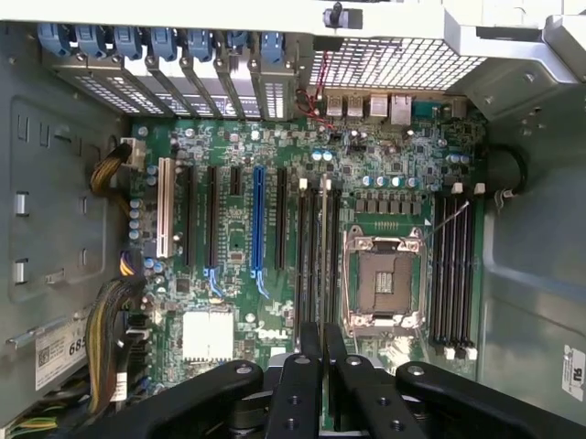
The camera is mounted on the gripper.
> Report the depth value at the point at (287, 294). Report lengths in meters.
Maybe 0.329 meters.
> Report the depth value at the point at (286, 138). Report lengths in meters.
Maybe 0.326 meters.
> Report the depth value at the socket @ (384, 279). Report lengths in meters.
Maybe 0.329 meters.
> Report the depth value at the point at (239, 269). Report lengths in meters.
Maybe 0.327 meters.
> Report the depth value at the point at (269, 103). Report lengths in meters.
Maybe 0.272 meters.
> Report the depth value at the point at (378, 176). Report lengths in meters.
Maybe 0.328 meters.
